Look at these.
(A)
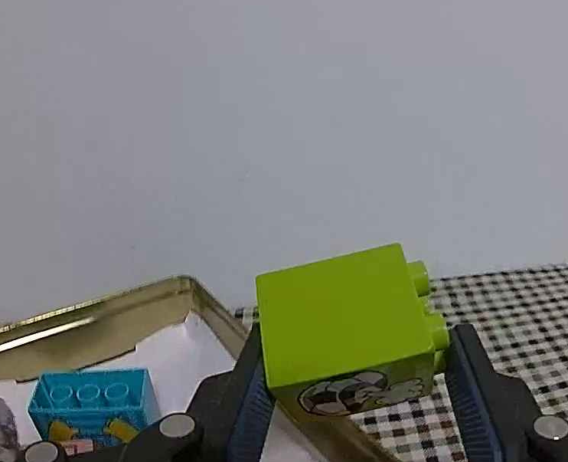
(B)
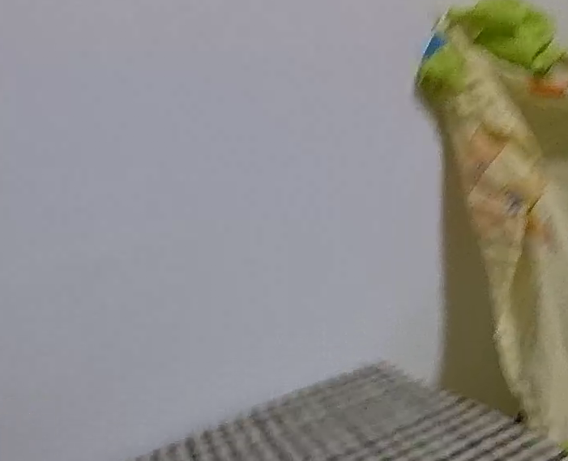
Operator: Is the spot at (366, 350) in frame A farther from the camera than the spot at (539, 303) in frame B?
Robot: no
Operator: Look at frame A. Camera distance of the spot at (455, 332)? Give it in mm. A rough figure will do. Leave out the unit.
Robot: 106
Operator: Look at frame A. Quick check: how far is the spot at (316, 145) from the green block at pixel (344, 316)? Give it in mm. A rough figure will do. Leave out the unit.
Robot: 239
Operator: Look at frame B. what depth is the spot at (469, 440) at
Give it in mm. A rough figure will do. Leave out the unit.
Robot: 287
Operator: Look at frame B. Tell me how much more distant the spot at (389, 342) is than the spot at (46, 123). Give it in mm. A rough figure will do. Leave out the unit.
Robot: 135
